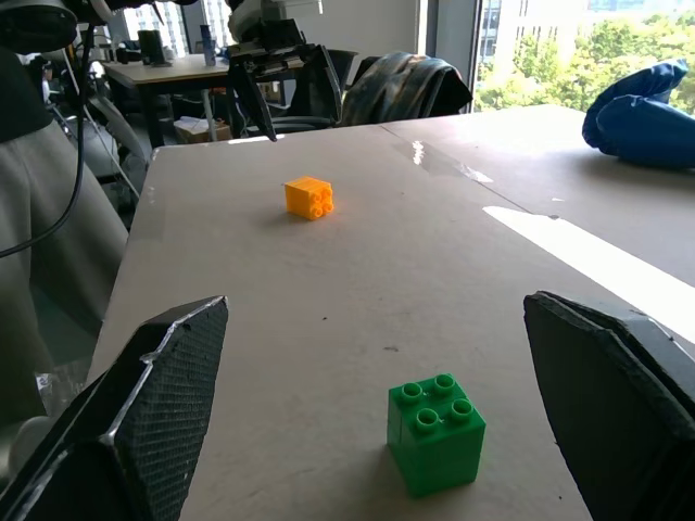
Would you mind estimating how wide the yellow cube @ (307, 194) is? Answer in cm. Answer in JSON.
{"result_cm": 4.9}
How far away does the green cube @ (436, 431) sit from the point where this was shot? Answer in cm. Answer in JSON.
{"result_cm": 17.2}
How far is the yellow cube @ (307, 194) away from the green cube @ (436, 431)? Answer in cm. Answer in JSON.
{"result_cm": 29.3}
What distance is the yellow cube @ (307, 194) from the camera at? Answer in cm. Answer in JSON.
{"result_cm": 42.2}
